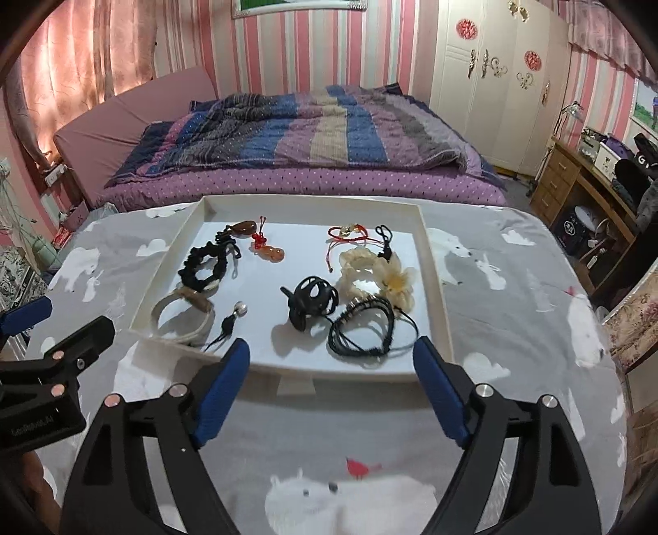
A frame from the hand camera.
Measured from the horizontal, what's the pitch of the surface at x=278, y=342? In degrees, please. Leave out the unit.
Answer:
0
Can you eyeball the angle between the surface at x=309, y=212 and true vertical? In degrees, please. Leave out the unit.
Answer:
36
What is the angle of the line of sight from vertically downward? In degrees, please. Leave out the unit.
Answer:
40
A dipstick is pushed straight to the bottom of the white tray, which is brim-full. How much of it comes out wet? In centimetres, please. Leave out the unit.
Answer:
3.1
